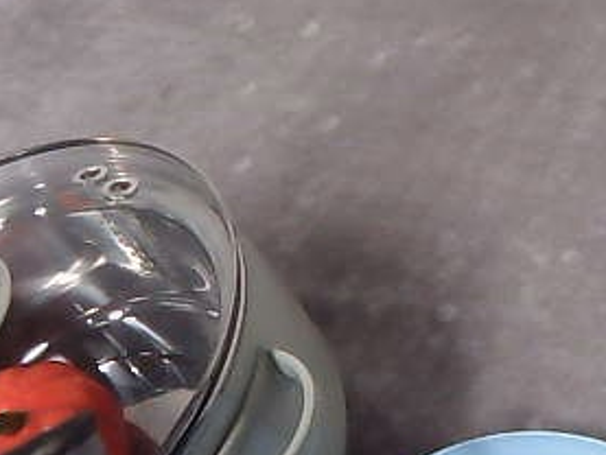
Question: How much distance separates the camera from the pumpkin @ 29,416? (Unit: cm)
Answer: Depth: 45.0 cm.

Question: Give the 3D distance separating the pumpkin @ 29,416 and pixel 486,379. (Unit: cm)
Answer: Straight line: 21.5 cm.

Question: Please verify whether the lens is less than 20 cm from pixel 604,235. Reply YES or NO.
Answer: NO.

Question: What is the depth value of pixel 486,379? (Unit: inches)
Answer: That's 19.2 in.

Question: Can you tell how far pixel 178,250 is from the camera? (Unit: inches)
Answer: Close to 19.6 in.

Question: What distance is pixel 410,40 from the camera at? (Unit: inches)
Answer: Somewhere near 27.3 in.

